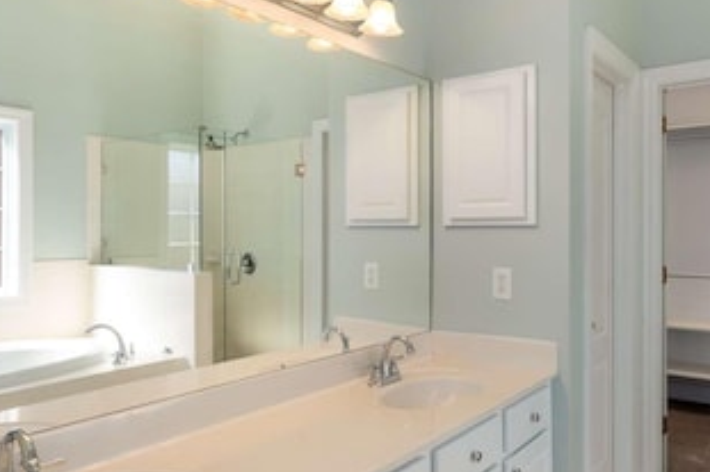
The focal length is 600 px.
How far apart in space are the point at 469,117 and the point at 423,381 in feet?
3.41

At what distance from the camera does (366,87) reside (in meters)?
2.22

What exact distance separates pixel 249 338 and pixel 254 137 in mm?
594

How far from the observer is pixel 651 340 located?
9.19ft

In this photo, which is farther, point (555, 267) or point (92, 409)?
point (555, 267)

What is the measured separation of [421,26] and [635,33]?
115cm

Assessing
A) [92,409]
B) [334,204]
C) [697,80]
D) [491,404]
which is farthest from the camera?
[697,80]

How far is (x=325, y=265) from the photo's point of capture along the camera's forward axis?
2043mm

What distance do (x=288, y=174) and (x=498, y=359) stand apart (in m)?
1.08

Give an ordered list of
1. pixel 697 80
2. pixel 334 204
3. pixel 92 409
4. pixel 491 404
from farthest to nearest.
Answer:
pixel 697 80
pixel 334 204
pixel 491 404
pixel 92 409

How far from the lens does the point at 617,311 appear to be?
2794 millimetres

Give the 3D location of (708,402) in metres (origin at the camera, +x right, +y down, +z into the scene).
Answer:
(2.56, 1.20, 4.17)

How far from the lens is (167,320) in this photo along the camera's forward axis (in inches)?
62.1

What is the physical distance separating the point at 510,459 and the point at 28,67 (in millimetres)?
1684

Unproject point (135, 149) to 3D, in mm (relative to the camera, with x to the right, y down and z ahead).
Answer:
(-541, -217, 1522)

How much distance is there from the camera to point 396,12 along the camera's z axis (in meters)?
2.30

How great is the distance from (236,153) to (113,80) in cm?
38

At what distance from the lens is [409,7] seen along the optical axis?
238 cm

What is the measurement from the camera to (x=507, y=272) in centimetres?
225

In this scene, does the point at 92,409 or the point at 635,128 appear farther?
the point at 635,128

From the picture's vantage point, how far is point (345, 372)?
2.07 meters

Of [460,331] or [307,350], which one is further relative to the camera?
[460,331]

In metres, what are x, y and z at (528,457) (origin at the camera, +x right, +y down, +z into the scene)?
(0.58, 0.73, 1.95)
